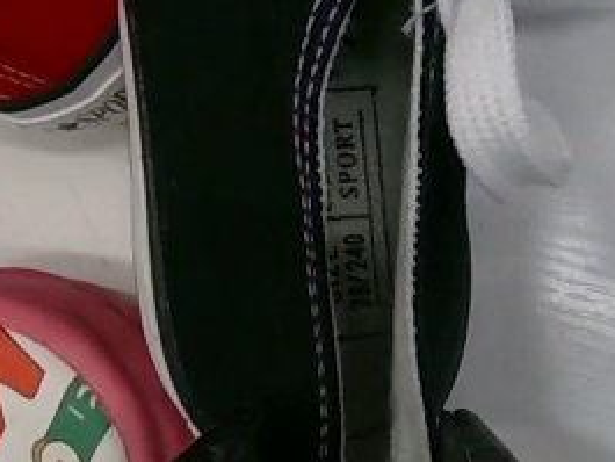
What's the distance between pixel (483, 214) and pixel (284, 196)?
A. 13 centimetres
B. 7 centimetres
B. 7 centimetres
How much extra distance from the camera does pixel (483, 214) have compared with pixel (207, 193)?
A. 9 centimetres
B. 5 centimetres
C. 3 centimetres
B. 5 centimetres
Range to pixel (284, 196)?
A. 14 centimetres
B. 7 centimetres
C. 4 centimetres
A. 14 centimetres
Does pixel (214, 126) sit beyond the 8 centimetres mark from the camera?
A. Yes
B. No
A. Yes
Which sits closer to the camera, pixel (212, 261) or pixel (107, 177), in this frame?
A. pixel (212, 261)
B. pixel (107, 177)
A. pixel (212, 261)
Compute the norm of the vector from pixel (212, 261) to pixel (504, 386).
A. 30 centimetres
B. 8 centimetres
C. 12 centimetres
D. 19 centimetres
B. 8 centimetres
